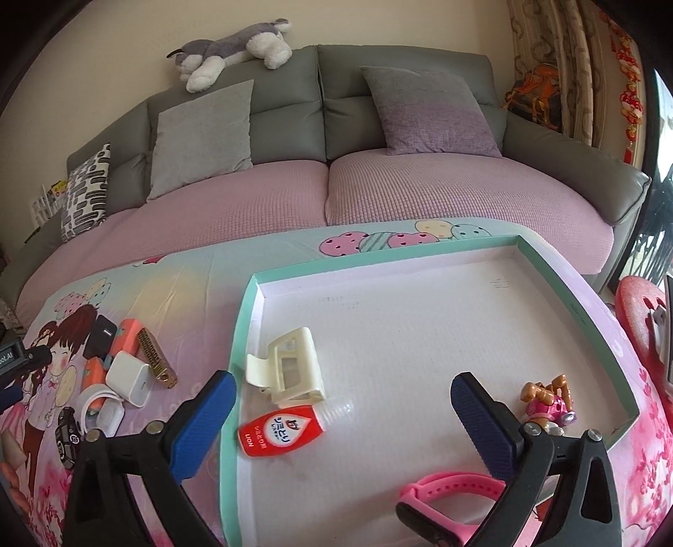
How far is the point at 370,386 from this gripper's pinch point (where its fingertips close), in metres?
0.054

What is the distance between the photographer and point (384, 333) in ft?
0.670

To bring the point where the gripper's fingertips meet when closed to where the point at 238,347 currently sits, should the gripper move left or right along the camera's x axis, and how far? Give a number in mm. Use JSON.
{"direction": "left", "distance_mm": 78}

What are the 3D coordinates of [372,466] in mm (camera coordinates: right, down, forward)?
(19, 103, 133)

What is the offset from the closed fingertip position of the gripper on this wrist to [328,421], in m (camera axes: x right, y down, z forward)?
(-0.009, 0.039, 0.015)

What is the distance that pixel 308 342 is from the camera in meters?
0.170

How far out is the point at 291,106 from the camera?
74.7cm

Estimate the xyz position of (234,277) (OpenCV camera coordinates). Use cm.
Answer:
(-12.5, -2.4, 28.7)

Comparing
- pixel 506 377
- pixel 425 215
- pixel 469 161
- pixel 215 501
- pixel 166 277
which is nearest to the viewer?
pixel 215 501

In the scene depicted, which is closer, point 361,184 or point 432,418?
point 432,418

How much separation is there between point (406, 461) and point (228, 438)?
11.0 centimetres

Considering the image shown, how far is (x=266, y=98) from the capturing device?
0.713 m

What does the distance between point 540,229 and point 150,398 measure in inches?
26.08

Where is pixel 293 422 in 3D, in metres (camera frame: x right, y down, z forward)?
(-0.029, 0.075, 0.141)

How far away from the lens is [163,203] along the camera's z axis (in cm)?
58.9

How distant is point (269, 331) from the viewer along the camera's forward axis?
220 millimetres

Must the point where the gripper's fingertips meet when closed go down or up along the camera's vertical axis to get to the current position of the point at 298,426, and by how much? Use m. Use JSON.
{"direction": "down", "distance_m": 0.041}

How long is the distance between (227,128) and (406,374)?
0.864 m

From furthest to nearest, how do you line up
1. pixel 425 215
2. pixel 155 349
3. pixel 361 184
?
1. pixel 361 184
2. pixel 425 215
3. pixel 155 349

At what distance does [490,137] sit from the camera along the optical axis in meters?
0.634

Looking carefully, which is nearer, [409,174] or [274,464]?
[274,464]

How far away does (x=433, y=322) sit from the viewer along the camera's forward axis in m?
0.205

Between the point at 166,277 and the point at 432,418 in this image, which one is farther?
the point at 166,277

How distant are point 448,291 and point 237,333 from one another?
0.187m

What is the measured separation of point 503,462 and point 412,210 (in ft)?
1.361

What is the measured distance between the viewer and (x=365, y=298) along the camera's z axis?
234 mm

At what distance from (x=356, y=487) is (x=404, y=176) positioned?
0.520 metres
